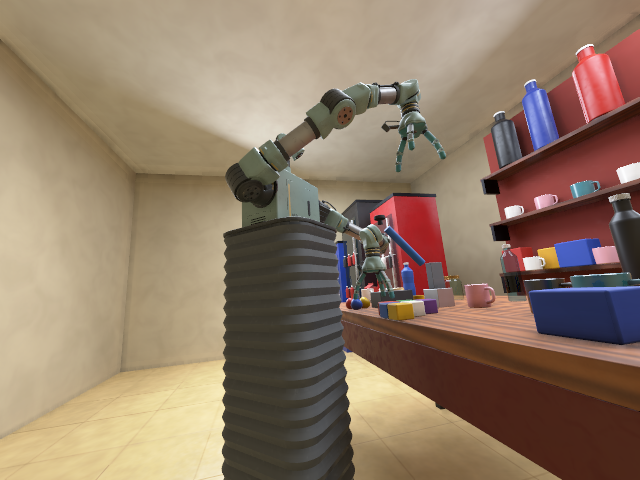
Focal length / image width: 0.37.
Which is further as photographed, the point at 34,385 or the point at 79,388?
the point at 79,388

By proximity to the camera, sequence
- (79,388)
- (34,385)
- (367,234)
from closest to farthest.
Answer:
(367,234) → (34,385) → (79,388)

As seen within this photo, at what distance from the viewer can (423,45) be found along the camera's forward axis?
2328 mm

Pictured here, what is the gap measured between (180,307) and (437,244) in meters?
3.844

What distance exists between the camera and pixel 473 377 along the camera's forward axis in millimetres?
507

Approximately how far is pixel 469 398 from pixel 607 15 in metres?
3.534

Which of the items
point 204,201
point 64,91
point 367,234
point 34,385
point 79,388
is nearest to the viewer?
point 367,234

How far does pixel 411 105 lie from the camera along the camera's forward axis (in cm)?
82.6

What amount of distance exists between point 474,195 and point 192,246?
4572 millimetres

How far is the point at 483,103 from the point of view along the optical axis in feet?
10.347

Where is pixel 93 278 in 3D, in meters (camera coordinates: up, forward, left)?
(-0.472, 3.099, 2.776)

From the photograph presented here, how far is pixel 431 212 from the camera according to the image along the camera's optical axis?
116.19 inches

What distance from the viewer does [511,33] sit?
227.3 cm

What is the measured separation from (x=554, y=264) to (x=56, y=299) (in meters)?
4.474

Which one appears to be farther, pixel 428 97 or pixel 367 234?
pixel 428 97

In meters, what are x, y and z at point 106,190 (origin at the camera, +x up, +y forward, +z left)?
(0.666, 3.405, 2.875)

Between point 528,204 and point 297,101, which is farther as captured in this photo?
point 297,101

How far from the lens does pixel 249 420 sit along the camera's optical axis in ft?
2.477

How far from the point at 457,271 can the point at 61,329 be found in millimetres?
5225

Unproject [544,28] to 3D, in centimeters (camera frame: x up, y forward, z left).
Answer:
(188.0, 224.8, -199.5)

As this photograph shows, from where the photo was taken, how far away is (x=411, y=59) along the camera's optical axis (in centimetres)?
246.5

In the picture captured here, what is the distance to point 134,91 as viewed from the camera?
2.611 metres

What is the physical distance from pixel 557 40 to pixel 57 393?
5913 mm
